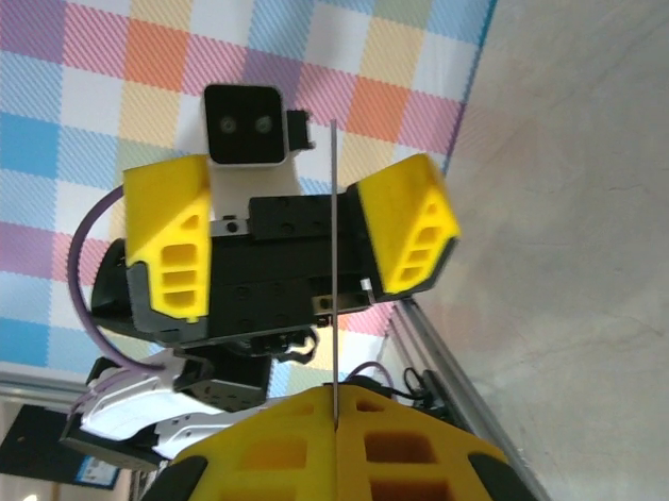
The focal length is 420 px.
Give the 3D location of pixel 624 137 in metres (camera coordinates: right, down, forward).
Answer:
(0.216, -0.084, 0.311)

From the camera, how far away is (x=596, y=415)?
28.5 cm

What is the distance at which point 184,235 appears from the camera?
12.9cm

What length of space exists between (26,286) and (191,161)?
75.9 cm

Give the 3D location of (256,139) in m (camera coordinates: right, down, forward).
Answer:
(-0.041, -0.059, 0.221)

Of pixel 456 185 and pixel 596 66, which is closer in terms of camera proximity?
pixel 596 66

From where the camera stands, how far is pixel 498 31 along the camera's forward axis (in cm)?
56.3

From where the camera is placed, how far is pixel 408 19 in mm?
646

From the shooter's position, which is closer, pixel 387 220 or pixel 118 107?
pixel 387 220

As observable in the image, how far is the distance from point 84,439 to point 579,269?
47.2cm

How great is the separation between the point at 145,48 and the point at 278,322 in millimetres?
602

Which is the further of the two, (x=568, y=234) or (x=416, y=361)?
(x=416, y=361)

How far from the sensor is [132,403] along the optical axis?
0.366 meters

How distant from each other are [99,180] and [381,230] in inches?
24.88

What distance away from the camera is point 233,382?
28.9 centimetres

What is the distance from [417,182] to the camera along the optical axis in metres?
0.154

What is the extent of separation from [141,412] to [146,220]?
313 mm

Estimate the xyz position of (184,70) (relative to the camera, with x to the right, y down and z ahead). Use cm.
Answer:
(-22.9, -27.5, 63.3)

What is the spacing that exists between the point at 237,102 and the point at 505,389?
1.121 ft

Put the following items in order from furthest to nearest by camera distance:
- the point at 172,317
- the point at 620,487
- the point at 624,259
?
1. the point at 624,259
2. the point at 620,487
3. the point at 172,317

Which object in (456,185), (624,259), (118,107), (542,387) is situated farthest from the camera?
(118,107)

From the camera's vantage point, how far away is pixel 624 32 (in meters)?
0.334

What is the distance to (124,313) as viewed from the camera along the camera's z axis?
24.8 centimetres
